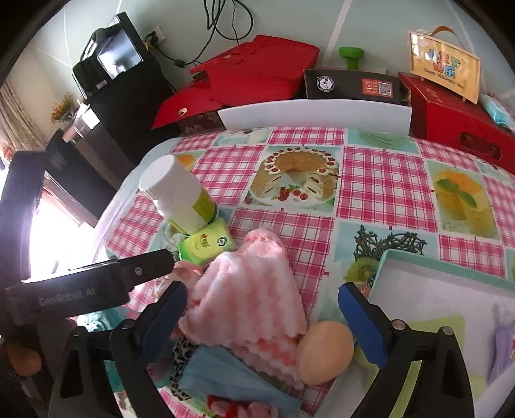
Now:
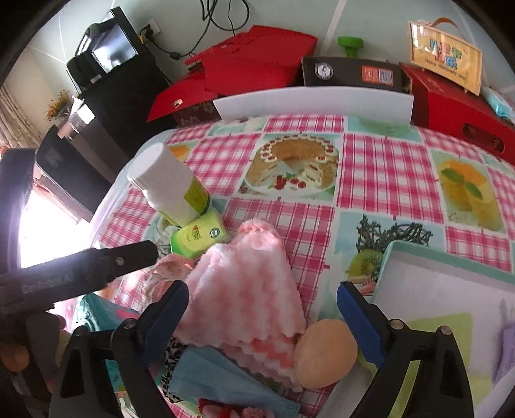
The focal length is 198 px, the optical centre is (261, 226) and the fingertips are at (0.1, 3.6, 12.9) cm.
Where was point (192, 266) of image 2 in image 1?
[201, 272]
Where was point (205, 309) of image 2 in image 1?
[215, 312]
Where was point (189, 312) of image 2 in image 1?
[200, 314]
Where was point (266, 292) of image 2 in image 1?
[271, 296]
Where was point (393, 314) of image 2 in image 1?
[391, 316]
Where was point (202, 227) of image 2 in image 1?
[210, 235]
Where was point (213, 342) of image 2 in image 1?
[222, 342]
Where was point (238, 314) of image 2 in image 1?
[245, 317]
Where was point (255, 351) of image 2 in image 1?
[260, 351]
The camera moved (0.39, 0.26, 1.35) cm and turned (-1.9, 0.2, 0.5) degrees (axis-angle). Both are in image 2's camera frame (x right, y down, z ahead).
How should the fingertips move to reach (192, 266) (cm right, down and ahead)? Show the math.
Same point in image 1: (201, 272)
Lens distortion: small
Corrected for the turn = (201, 272) rotated by (1.9, -0.2, -0.5) degrees = (201, 266)
Shift in x = 201 - 192 = 9 px, too small to triangulate
Depth by eye ≈ 17.4 cm
Right of the camera ≈ -6.3 cm
Down from the camera ≈ 3.7 cm
From the fingertips = (right, down, depth) - fingertips = (-6.3, 3.7, 17.4) - (0.1, 3.6, 12.9) = (-6.4, 0.1, 4.5) cm
Between the fingers? no
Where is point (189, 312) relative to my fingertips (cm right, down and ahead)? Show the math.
Same point in image 1: (200, 314)
Lens distortion: too large to triangulate
Depth by eye ≈ 11.0 cm
Right of the camera ≈ -4.5 cm
Down from the camera ≈ 5.3 cm
From the fingertips = (right, down, depth) - fingertips = (-4.5, 5.3, 11.0) - (0.1, 3.6, 12.9) = (-4.6, 1.7, -1.9) cm
Between the fingers? maybe
